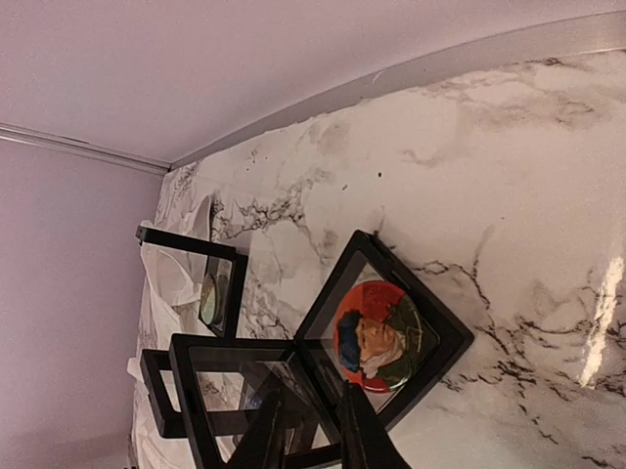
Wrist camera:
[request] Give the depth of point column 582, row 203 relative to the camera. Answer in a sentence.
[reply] That's 78 millimeters.
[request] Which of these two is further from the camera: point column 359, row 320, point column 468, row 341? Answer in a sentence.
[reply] That would be point column 359, row 320.
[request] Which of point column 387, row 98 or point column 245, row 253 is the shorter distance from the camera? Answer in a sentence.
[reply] Point column 387, row 98 is nearer.
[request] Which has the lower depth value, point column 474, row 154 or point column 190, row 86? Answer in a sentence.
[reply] The closer one is point column 474, row 154.
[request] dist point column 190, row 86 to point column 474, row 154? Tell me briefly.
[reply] 244 millimeters or so.
